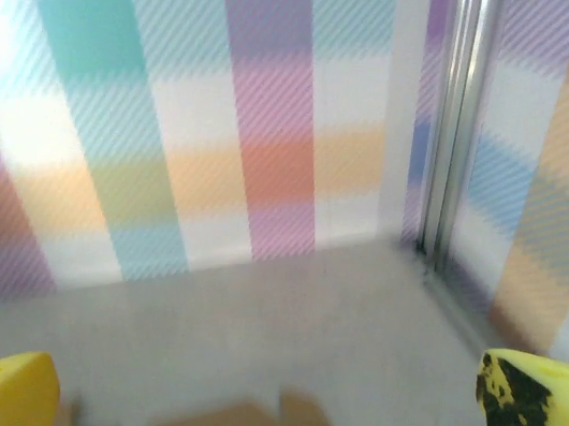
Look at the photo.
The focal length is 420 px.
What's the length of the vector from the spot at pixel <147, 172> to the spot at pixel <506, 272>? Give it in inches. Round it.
~17 inches

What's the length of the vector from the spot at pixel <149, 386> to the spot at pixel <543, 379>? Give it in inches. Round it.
~16 inches

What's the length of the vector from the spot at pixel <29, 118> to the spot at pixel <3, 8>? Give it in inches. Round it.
~4 inches

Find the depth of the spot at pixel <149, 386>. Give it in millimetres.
Roughly 412 millimetres from the viewpoint.

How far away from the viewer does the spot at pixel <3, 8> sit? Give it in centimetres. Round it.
Depth: 37 centimetres.

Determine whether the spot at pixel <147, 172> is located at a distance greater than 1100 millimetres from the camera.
no

